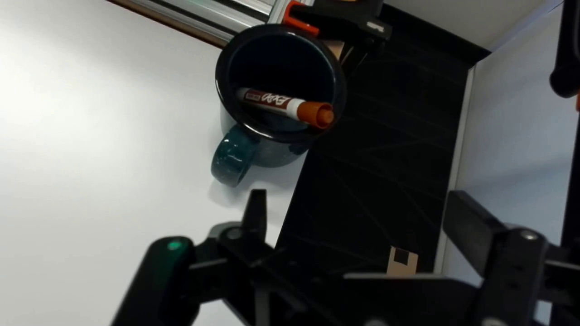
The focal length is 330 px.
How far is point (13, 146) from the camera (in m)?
0.29
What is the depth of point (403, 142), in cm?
126.1
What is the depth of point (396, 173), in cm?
121.8
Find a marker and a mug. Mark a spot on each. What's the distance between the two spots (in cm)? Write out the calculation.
Marker: pixel (311, 112), depth ≈ 24.3 cm
Mug: pixel (274, 60), depth ≈ 30.0 cm
Offset across the image ≈ 6.3 cm
Depth offset = 30.0 - 24.3 = 5.7 cm
Distance = √(offset across the image² + depth offset²) = √(6.3² + 5.7²) = 8.5 cm
